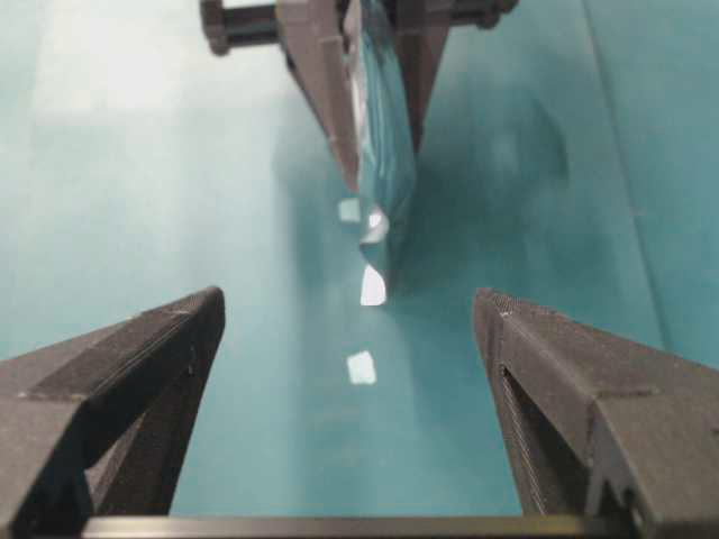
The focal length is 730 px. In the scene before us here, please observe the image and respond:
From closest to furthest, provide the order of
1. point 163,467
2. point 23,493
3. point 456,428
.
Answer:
point 23,493 → point 163,467 → point 456,428

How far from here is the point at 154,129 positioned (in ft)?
0.85

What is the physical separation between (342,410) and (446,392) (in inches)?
1.28

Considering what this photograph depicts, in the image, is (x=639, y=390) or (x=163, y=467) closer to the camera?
(x=639, y=390)

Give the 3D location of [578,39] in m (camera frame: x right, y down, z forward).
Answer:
(0.083, -0.089, 0.272)

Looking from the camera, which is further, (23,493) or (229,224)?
(229,224)

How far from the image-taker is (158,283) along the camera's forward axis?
0.24m

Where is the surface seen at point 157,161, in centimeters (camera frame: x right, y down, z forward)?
(-6.9, -4.2, 25.6)

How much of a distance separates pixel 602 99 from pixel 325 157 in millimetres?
102

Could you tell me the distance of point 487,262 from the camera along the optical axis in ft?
0.78

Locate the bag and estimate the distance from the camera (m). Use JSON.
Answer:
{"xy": [382, 135], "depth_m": 0.143}

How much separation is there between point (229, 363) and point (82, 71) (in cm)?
12.6

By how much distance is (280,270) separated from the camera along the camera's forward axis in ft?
0.79

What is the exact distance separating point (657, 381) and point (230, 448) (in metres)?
0.15

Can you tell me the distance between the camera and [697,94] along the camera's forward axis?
0.860 ft

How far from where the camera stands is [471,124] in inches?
10.17

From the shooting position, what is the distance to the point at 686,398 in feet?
0.28

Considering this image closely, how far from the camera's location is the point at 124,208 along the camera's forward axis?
25.0cm

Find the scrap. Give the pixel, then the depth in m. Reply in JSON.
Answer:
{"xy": [360, 366], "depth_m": 0.229}
